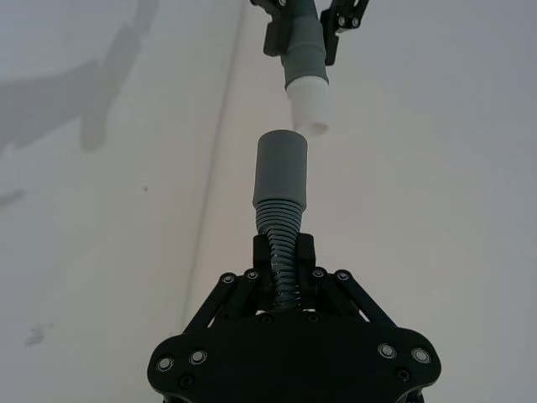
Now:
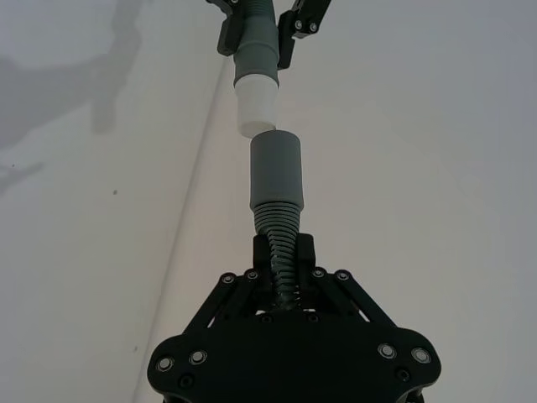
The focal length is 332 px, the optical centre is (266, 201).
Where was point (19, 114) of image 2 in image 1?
[60, 125]
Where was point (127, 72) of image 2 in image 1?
[152, 71]
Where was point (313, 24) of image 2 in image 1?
[355, 19]
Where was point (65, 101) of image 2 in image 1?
[99, 106]
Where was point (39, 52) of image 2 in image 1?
[72, 61]
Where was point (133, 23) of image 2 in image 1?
[154, 19]
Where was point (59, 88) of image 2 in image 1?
[92, 94]
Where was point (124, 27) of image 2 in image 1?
[146, 25]
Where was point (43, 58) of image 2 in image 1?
[76, 66]
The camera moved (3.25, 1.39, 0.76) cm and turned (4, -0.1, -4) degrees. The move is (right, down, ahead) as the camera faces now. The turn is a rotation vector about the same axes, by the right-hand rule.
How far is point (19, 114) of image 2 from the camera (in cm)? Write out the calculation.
Match in image 1: (60, 125)
Lens distortion: small
Without the rotation = (60, 125) rotated by (-4, 0.1, 4) degrees = (69, 135)
Parallax in x = 69 - 19 = 50 px
Pixels from centre = 69 - 266 = -197 px
Depth = (focal length * move right - pixels from centre * move ahead) / parallax = (332 * 3.25 - (-197) * 0.76) / 50 = (1079 - (-149.72)) / 50 = 1228.72 / 50 = 24.6 cm
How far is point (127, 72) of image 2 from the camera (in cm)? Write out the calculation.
Match in image 1: (152, 71)
Lens distortion: small
Without the rotation = (152, 71) rotated by (-4, 0.1, 4) degrees = (164, 90)
Parallax in x = 164 - 127 = 37 px
Pixels from centre = 164 - 266 = -102 px
Depth = (focal length * move right - pixels from centre * move ahead) / parallax = (332 * 3.25 - (-102) * 0.76) / 37 = (1079 - (-77.52)) / 37 = 1156.52 / 37 = 31.3 cm
